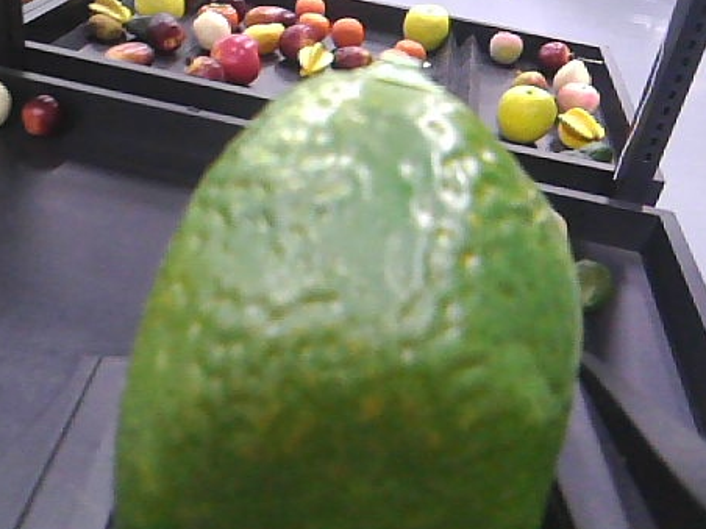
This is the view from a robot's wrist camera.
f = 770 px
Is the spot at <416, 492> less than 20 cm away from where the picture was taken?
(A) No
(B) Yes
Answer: (B) Yes
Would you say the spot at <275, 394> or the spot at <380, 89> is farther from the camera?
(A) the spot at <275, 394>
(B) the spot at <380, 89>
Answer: (B) the spot at <380, 89>
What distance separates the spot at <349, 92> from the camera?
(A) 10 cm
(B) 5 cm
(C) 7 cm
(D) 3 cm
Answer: (A) 10 cm
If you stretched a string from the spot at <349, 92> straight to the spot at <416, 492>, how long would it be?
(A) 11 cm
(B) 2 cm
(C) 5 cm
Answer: (C) 5 cm
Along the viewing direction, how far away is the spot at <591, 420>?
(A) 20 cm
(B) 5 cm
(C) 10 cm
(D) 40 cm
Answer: (C) 10 cm
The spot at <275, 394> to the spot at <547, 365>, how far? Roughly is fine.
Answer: 3 cm
